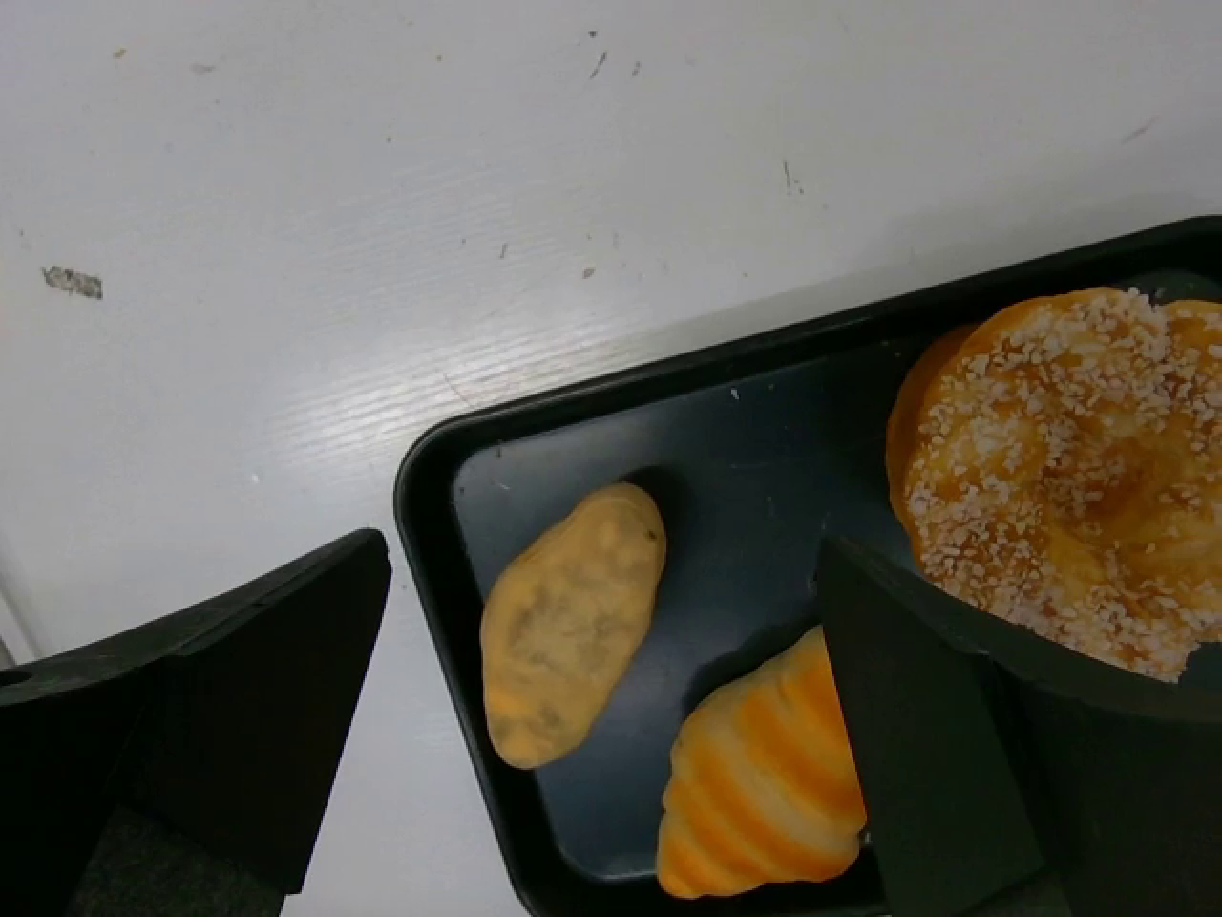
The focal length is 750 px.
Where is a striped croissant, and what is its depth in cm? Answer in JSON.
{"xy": [760, 803], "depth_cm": 27.6}
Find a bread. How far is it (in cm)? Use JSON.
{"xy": [569, 606], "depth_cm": 28.3}
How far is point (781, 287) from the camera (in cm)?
29.2
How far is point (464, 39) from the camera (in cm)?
29.5
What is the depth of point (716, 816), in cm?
28.5
